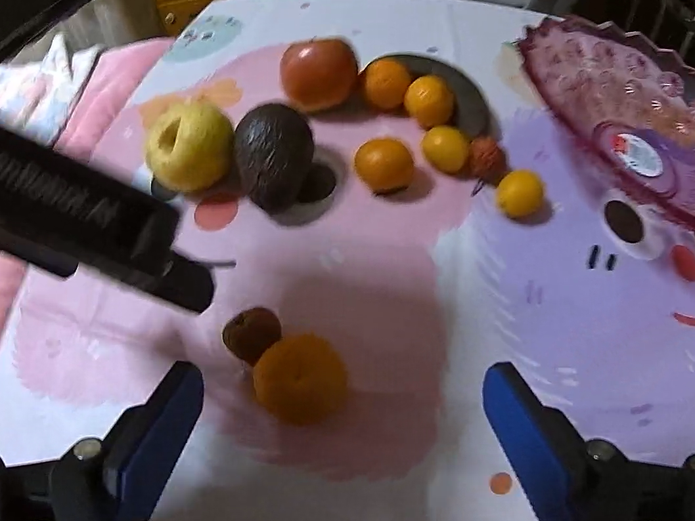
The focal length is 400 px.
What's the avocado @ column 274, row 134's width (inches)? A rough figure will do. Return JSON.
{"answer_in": 2}

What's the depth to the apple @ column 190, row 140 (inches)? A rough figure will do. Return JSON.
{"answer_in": 10}

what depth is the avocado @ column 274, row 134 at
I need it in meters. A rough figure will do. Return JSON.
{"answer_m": 0.25}

